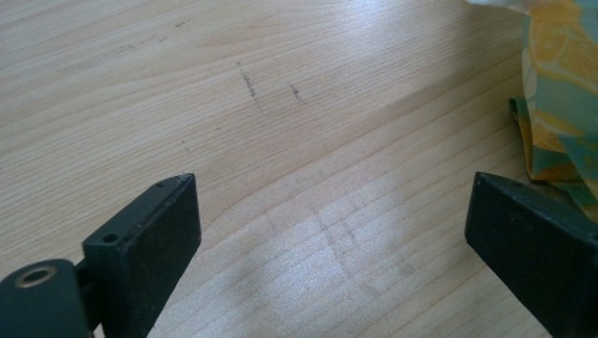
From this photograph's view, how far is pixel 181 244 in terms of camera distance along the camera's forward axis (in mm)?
81

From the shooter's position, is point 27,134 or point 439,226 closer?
point 439,226

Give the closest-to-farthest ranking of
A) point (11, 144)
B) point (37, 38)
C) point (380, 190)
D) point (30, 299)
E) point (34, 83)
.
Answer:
point (30, 299)
point (380, 190)
point (11, 144)
point (34, 83)
point (37, 38)

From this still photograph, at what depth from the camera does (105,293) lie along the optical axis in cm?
6.0

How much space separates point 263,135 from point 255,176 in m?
0.02

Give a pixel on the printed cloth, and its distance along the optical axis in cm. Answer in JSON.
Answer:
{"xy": [559, 106], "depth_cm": 12.0}

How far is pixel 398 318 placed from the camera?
0.364 feet

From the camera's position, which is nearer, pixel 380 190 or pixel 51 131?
pixel 380 190

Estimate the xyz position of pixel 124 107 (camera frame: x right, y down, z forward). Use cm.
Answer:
(-9.9, -3.5, 17.2)

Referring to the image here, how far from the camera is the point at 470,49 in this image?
0.17 m

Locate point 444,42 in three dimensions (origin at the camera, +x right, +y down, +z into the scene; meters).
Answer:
(0.082, -0.071, 0.172)

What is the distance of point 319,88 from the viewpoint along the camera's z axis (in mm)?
165

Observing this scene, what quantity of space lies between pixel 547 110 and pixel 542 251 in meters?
0.08

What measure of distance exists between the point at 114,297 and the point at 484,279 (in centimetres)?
12.0

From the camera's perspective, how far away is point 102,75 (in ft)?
0.61

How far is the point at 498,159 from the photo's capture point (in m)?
0.14

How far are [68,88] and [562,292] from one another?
0.793 ft

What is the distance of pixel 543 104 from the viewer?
4.90 inches
